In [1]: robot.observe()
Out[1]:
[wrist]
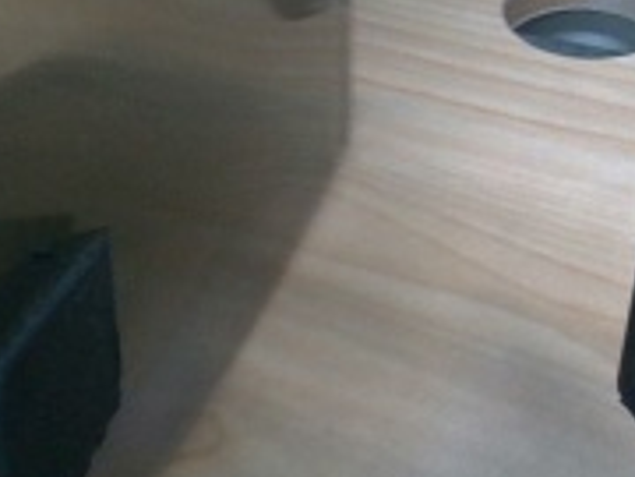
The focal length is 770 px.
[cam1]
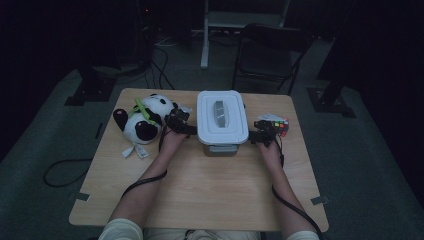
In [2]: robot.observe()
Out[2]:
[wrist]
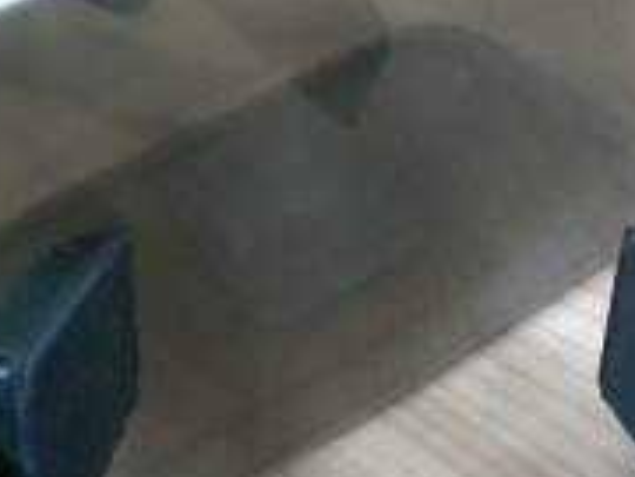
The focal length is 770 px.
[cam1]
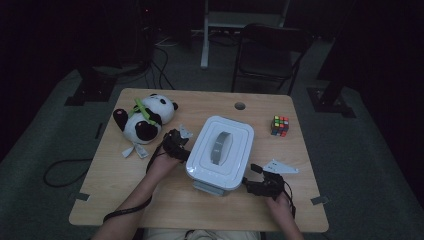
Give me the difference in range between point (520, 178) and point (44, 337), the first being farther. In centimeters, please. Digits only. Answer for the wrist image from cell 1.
11.6
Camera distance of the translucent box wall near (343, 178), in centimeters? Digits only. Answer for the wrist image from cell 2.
10.2
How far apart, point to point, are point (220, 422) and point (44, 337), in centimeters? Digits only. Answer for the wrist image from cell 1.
8.6
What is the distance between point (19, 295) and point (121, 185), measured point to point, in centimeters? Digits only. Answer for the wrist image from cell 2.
1.7
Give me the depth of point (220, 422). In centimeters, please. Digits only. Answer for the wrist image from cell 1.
15.6
